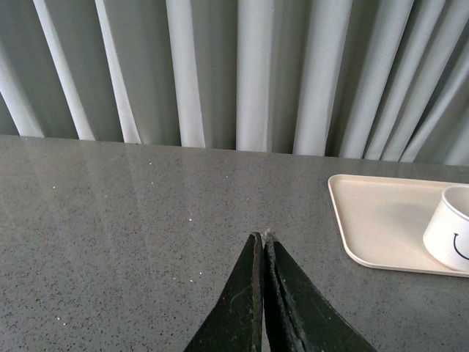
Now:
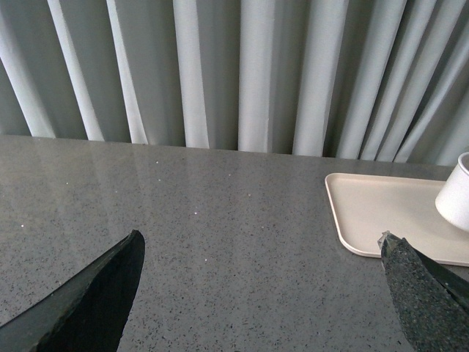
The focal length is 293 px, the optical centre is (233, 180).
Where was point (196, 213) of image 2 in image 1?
[190, 219]
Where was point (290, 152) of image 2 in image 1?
[291, 151]
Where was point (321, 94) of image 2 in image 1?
[323, 90]
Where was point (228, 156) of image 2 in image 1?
[225, 156]
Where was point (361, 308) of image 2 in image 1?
[370, 328]
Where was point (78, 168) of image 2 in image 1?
[66, 170]
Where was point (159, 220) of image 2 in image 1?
[151, 228]
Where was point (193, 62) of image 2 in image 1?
[187, 57]
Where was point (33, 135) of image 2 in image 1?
[20, 134]
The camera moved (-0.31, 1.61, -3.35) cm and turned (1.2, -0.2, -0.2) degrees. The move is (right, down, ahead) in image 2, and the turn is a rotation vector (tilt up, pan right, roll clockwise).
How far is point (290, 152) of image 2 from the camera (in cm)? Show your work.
Match in image 1: (291, 151)
Lens distortion: small
Without the rotation = (291, 151) rotated by (-1.2, 0.2, 0.2) degrees = (292, 157)
Shift in y = 157 − 152 = 5 px, too small to triangulate
Depth ≈ 73.9 cm
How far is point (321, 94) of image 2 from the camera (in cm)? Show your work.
Match in image 1: (323, 90)
Lens distortion: small
Without the rotation = (323, 90) rotated by (-1.2, 0.2, 0.2) degrees = (324, 97)
Shift in x = 324 − 321 = 3 px, too small to triangulate
Depth ≈ 60.5 cm
